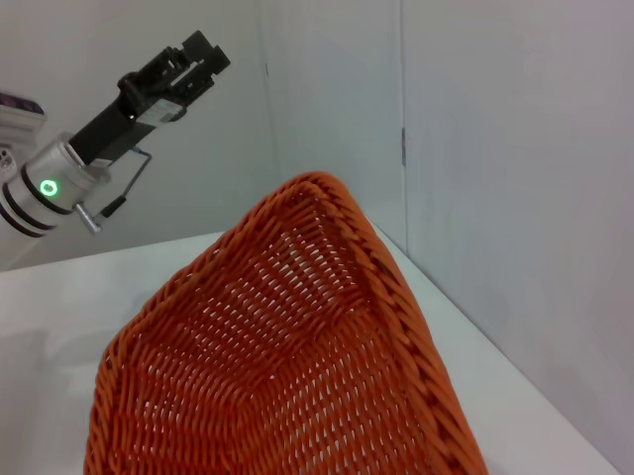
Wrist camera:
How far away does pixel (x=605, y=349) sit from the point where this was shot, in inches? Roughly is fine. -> 18 inches
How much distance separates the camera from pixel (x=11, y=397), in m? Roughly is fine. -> 0.59 metres
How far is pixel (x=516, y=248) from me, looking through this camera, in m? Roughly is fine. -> 0.53 metres
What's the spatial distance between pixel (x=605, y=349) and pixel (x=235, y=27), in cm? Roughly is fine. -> 93 centimetres
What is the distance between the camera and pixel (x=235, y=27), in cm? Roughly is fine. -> 114 centimetres
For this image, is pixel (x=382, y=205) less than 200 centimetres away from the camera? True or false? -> true
